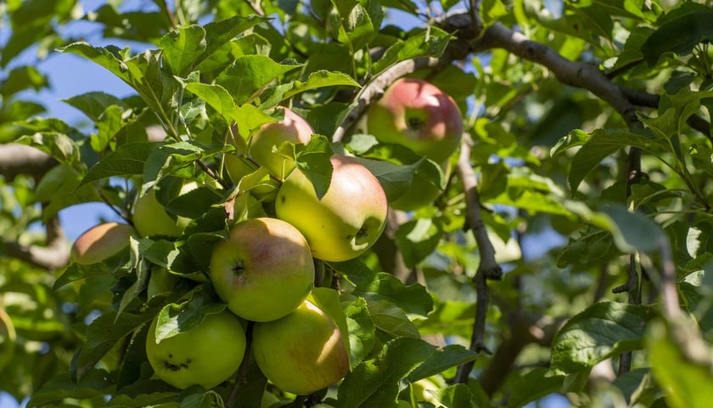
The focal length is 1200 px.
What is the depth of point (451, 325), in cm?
112.2
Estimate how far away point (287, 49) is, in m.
1.075
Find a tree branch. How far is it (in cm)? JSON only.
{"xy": [484, 252], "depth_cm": 101.7}
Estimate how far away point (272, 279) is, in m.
0.740
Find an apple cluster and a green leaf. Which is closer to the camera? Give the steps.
Apple cluster: at (282, 249), depth: about 74.7 cm
Green leaf: at (604, 149), depth: about 86.4 cm
Compare the depths: 74.7 < 86.4
Closer: apple cluster
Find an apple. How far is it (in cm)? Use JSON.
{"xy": [335, 210], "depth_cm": 76.0}
